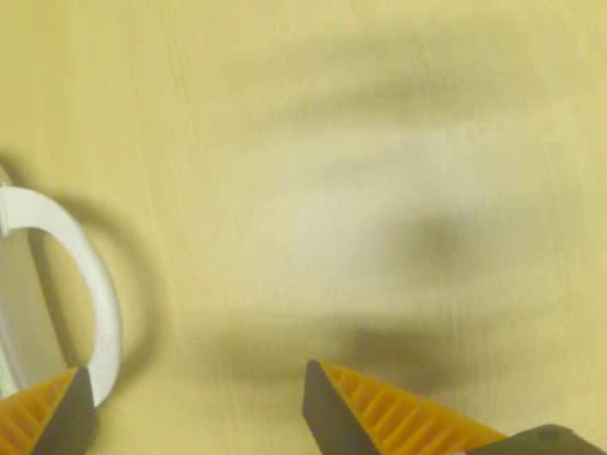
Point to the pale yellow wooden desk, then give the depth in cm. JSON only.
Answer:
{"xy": [407, 24], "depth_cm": 20.9}

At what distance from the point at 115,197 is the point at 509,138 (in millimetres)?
224

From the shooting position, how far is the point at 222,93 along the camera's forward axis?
0.226m

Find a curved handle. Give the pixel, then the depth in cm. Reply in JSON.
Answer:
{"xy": [97, 283], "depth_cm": 19.3}

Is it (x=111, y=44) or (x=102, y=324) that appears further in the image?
(x=111, y=44)

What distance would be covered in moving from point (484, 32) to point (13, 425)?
27.9 cm

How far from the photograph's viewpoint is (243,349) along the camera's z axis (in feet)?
0.751

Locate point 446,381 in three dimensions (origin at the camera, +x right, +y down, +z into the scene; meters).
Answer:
(0.080, 0.092, 0.212)

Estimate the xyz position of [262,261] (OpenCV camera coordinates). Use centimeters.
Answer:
(-2.1, 2.0, 22.6)

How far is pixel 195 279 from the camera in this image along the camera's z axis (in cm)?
23.2

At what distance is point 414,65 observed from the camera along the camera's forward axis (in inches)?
8.29

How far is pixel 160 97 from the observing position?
232 mm

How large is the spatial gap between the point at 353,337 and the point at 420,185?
0.300ft

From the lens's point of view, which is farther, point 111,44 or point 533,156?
point 111,44

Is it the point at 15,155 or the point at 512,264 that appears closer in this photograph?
the point at 512,264

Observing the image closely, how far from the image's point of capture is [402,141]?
8.42 inches

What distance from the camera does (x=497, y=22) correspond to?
0.201 meters

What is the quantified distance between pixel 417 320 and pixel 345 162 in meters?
0.098

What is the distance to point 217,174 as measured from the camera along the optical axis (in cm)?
22.8
